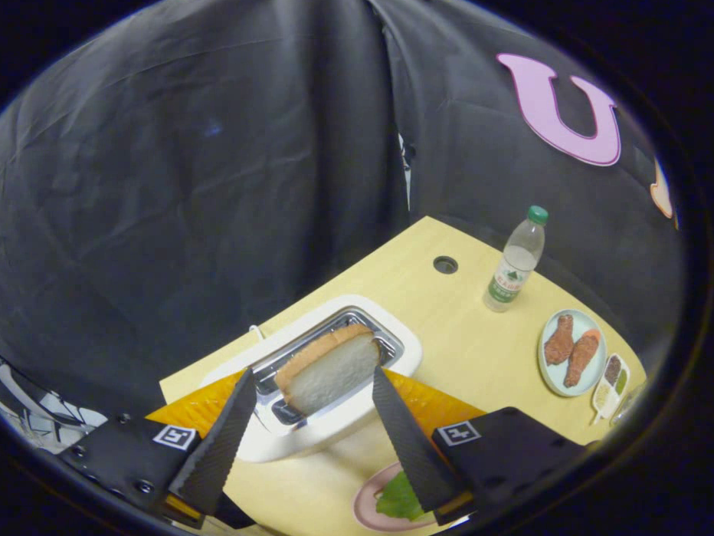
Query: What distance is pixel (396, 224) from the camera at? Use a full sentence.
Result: Measured from the camera, pixel (396, 224) is 81.1 centimetres away.
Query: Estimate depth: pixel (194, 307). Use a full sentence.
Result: The estimated depth of pixel (194, 307) from the camera is 54.2 centimetres.
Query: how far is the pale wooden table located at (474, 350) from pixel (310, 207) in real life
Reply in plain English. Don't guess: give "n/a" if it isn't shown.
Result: Straight-line distance, pixel (310, 207) to the pale wooden table located at (474, 350): 51.0 centimetres.
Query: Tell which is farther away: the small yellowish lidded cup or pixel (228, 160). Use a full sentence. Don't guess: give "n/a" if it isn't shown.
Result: n/a
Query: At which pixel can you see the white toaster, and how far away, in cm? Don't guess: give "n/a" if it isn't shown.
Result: (315, 438), 14.9 centimetres
